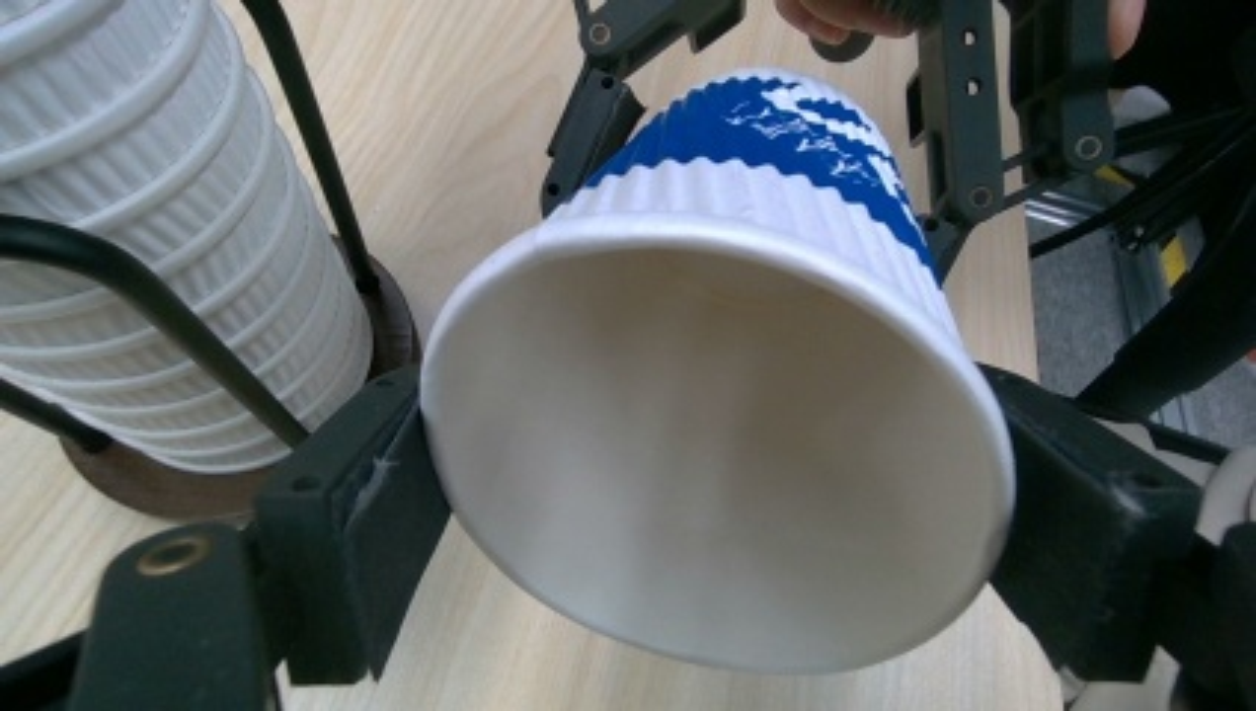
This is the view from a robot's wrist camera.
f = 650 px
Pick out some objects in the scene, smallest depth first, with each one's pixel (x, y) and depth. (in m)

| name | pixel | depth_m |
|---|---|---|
| stack of white cups | [137, 125] | 0.101 |
| black wire cup holder | [114, 469] | 0.190 |

